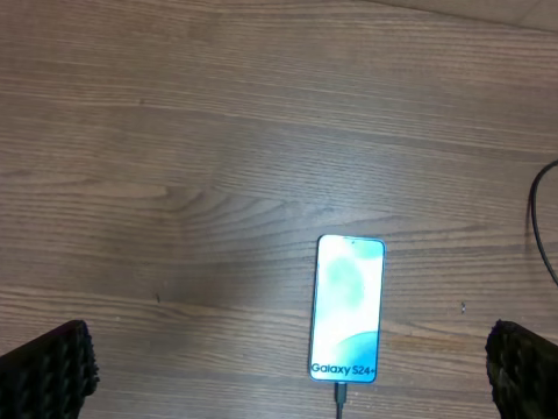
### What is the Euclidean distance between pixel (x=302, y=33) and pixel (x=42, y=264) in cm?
I get 38.8 centimeters.

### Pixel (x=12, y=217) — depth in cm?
39.9 centimeters.

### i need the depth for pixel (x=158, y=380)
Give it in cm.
Roughly 39.9 centimeters.

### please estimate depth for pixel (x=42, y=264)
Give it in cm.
Roughly 39.8 centimeters from the viewpoint.

